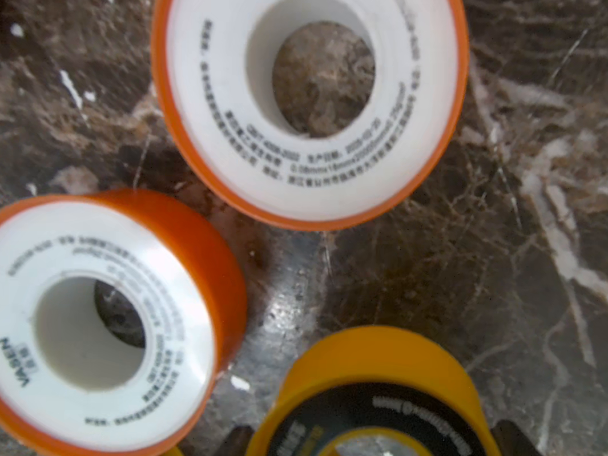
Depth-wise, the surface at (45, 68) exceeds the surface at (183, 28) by 3.4 cm.
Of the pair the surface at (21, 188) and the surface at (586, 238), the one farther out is the surface at (21, 188).
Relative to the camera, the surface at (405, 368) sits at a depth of 7.6 cm.
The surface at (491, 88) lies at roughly 10.2 cm from the camera.
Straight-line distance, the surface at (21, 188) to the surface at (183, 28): 8.0 cm.
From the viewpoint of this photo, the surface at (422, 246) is 11.5 cm away.
